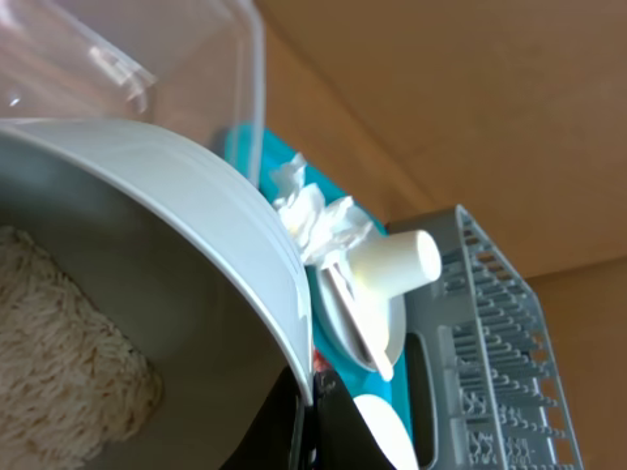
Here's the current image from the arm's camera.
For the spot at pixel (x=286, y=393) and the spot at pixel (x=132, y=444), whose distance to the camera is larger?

Probably the spot at pixel (x=132, y=444).

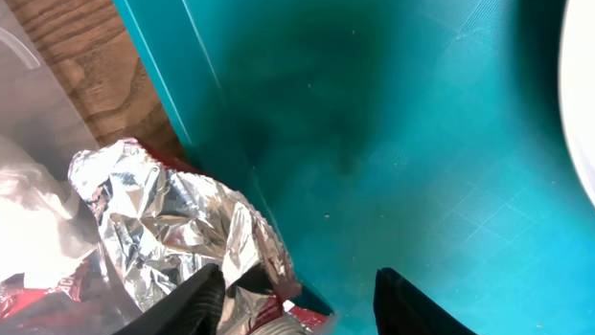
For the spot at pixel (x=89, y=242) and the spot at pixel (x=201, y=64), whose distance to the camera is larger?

Probably the spot at pixel (x=89, y=242).

